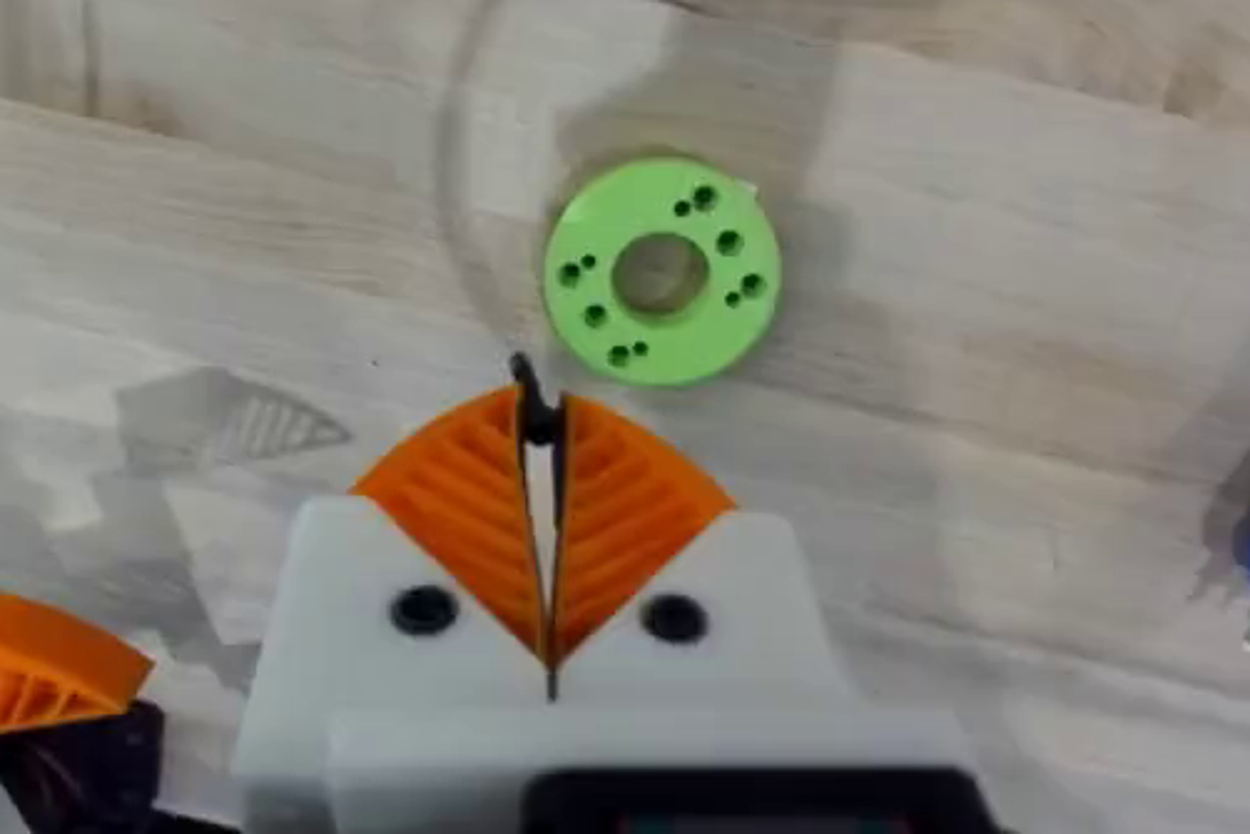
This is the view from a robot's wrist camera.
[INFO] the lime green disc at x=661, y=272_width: 8.9 centimeters
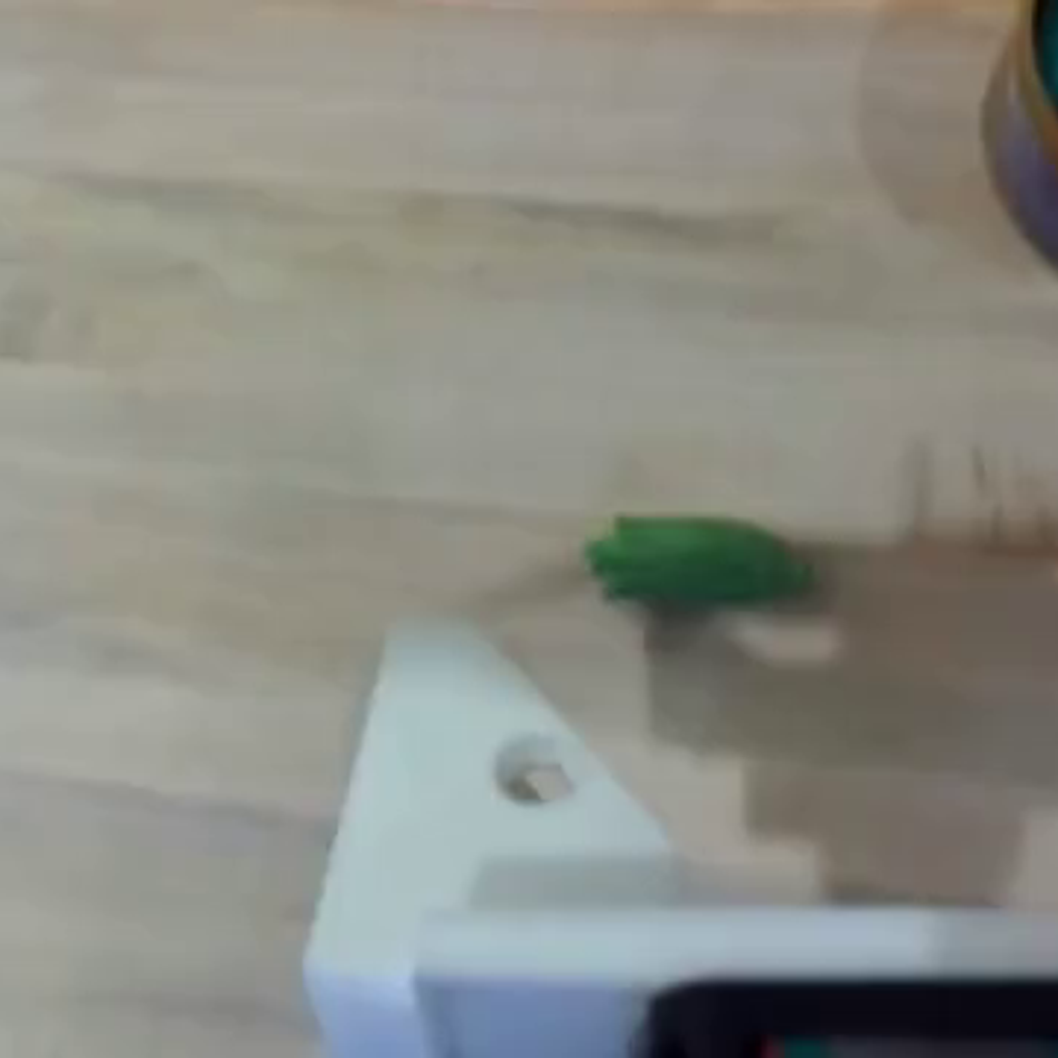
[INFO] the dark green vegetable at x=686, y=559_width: 4.4 centimeters
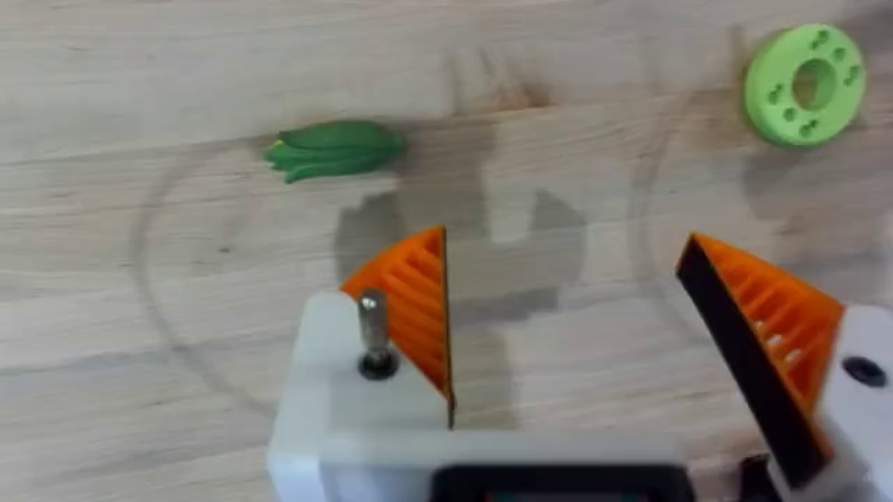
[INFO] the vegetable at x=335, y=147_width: 3.7 centimeters
